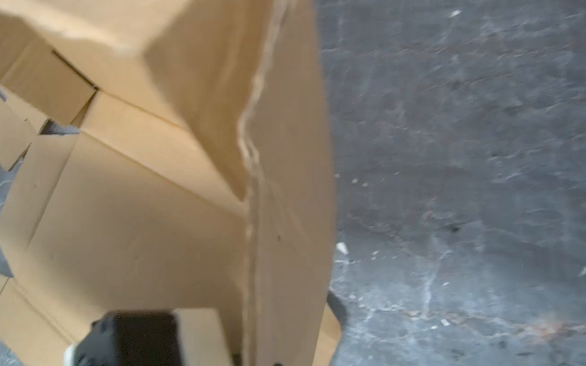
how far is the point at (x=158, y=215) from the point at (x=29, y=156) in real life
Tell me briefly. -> Close to 185 mm.
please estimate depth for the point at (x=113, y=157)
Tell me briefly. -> The camera is 264 mm from the point at (x=113, y=157).
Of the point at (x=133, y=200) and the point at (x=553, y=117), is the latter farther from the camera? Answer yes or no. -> No.
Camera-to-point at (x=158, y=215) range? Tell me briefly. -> Maybe 236 mm.
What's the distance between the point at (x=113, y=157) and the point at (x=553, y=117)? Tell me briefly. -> Roughly 331 mm.
